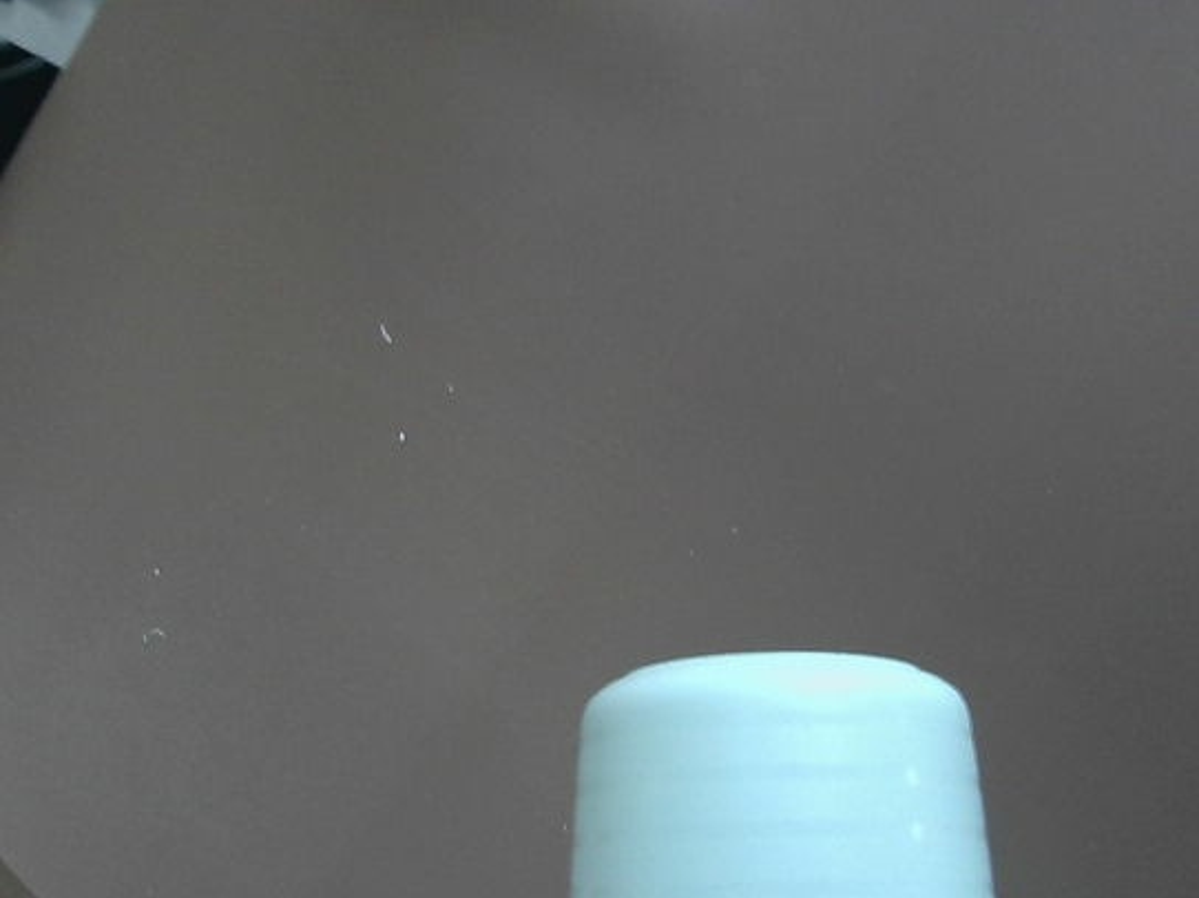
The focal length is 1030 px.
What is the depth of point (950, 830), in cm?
12.2
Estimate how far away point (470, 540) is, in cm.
37.8
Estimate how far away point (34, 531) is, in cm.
42.2
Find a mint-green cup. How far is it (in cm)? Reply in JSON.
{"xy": [784, 881], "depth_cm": 11.2}
